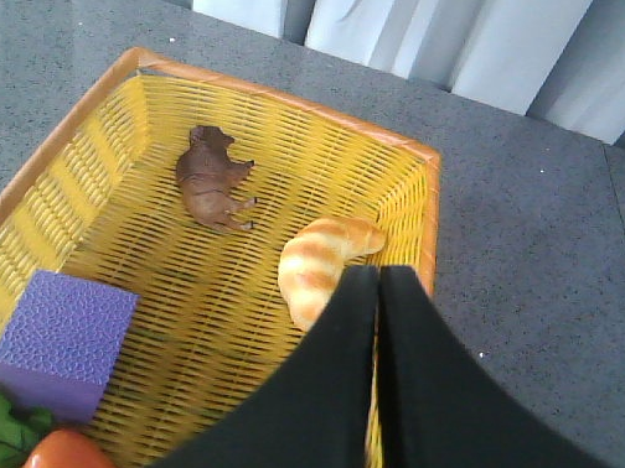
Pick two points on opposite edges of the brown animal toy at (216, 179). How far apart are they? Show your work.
Actual size: about 8.8 cm
Edges: (216, 126), (216, 229)
Apparent size = 229 - 126 = 103 px
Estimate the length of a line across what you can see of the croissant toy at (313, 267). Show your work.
Actual size: about 9.2 cm
Edges: (285, 299), (358, 218)
Apparent size = sqrt((358 - 285)^2 + (299 - 218)^2) = 109 px
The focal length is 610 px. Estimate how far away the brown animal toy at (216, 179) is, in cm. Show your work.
Depth = focal length * actual size / apparent size = 610 * 8.8 / 103 = 52.1 cm
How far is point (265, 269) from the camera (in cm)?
48.6
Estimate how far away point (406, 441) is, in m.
0.064
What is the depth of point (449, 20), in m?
0.689
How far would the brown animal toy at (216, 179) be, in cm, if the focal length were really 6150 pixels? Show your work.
Depth = focal length * actual size / apparent size = 6150 * 8.8 / 103 = 525.4 cm
